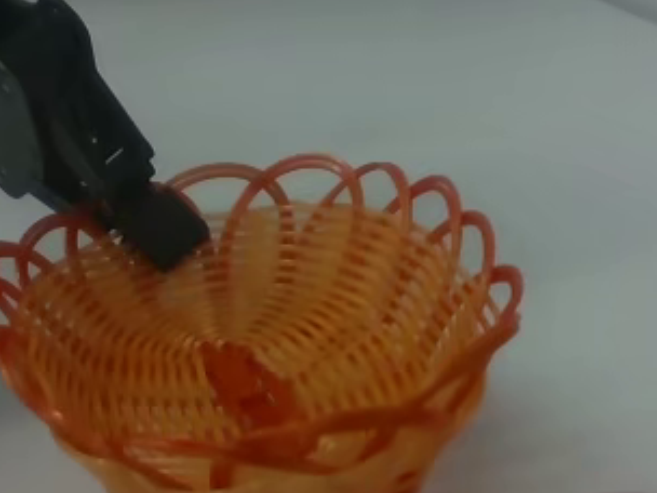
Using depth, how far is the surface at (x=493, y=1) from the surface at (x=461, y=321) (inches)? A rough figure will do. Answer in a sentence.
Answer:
The direct distance between the surface at (x=493, y=1) and the surface at (x=461, y=321) works out to 17 inches.
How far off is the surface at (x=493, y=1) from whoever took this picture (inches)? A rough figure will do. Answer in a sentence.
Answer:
The range from the camera to the surface at (x=493, y=1) is 30 inches.
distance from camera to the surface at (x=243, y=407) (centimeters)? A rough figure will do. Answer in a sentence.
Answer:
The camera sees the surface at (x=243, y=407) at a depth of 37 centimeters.
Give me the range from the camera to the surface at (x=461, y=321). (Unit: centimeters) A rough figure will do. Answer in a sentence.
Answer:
Looking through the camera, the surface at (x=461, y=321) is about 36 centimeters away.
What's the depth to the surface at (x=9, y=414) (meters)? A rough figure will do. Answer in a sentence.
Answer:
The camera is separated from the surface at (x=9, y=414) by 0.39 meters.
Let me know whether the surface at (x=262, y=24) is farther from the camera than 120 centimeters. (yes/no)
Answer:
No.
